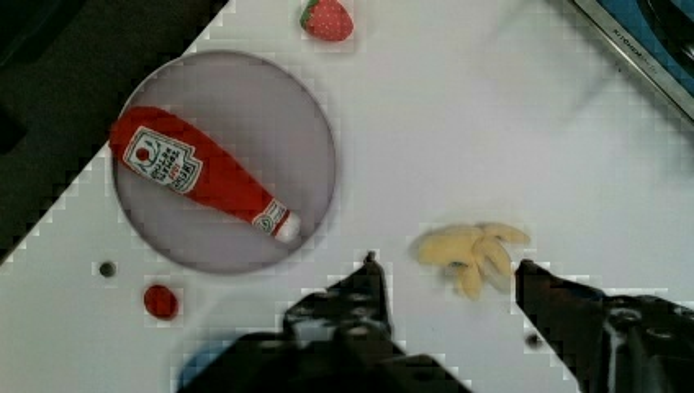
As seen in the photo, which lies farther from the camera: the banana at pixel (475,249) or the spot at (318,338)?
banana at pixel (475,249)
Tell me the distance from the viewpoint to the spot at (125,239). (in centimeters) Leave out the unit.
57.7
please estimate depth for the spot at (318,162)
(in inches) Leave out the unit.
22.9
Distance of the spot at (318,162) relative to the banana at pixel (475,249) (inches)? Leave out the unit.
8.1
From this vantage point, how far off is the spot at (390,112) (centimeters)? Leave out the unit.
58.4
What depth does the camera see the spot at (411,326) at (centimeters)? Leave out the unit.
58.3
